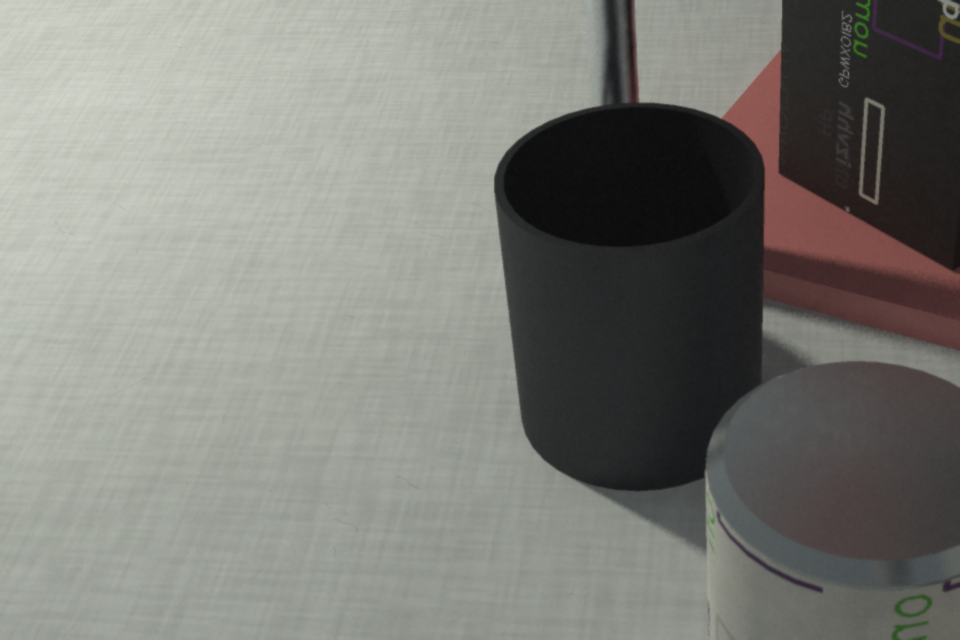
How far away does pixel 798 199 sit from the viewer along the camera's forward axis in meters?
0.598

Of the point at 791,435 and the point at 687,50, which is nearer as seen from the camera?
the point at 791,435

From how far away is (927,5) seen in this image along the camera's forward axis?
50.4 centimetres

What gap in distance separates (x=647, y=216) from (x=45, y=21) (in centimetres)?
43.5

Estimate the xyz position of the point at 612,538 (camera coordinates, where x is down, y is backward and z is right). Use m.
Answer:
(0.070, -0.486, 0.043)

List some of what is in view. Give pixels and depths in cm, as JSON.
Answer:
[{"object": "mug", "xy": [634, 315], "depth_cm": 45.4}]

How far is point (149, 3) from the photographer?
2.713 feet

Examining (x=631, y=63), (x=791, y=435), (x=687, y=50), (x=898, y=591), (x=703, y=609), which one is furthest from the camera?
(x=687, y=50)

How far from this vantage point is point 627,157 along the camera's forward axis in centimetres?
51.5

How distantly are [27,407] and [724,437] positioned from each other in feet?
1.015

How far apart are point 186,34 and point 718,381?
424 millimetres

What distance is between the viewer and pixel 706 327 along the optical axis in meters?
0.464

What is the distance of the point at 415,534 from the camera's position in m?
0.497

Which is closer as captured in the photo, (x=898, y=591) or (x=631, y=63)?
(x=898, y=591)

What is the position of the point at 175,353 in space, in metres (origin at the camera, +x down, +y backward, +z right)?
(0.013, -0.584, -0.118)

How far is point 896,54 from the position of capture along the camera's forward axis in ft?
1.727

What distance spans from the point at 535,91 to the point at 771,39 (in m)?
0.118

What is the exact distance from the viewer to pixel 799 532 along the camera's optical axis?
33.4 centimetres
